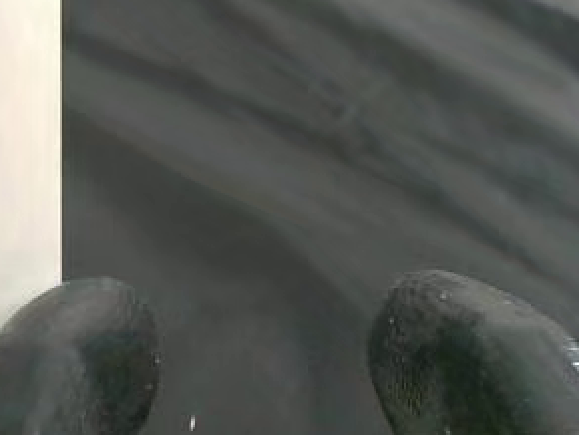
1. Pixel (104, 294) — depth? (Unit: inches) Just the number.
3.5
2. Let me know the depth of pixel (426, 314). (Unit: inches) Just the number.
3.4
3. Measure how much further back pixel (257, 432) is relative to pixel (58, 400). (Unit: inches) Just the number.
4.6
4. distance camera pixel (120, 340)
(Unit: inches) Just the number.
3.4
